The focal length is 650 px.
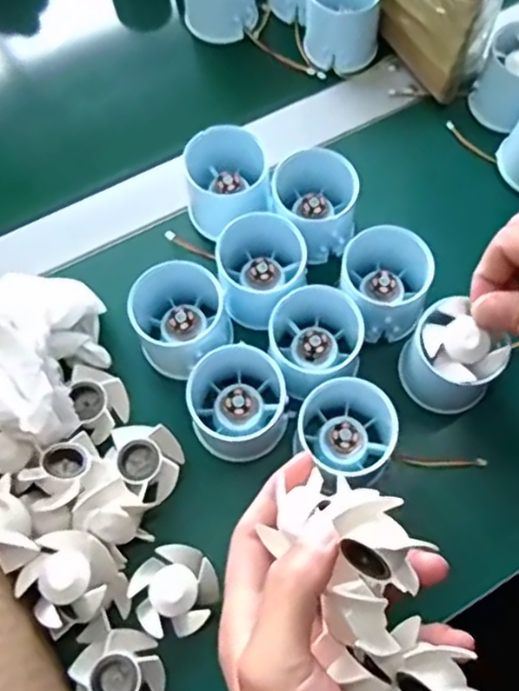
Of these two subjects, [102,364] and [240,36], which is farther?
[240,36]

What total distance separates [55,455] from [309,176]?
226 millimetres

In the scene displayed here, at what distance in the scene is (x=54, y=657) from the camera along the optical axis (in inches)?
12.82

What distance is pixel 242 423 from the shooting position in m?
0.364

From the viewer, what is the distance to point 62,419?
35.2cm

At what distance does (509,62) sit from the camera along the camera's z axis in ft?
1.424

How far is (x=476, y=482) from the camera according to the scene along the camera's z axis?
369 mm

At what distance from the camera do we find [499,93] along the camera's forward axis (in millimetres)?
437

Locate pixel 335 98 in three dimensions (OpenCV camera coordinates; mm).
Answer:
(56, -182, 475)

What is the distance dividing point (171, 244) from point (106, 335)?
0.075 m

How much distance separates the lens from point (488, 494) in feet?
1.205

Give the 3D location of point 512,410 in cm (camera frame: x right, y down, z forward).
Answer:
(15.0, 3.9, 37.6)

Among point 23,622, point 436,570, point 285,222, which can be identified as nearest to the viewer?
point 436,570

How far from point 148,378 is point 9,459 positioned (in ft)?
0.286

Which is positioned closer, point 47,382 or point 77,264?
point 47,382

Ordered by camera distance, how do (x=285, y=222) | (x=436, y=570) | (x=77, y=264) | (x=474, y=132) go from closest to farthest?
(x=436, y=570) → (x=285, y=222) → (x=77, y=264) → (x=474, y=132)

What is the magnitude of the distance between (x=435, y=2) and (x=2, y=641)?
17.09 inches

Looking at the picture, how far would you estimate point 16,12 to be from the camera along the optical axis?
0.599 metres

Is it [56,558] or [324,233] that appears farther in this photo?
[324,233]

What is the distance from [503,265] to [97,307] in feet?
0.763

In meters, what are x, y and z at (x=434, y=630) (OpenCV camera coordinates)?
(0.072, 0.118, 0.265)

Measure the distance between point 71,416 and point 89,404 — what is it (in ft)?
0.063

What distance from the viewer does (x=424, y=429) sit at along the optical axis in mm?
379
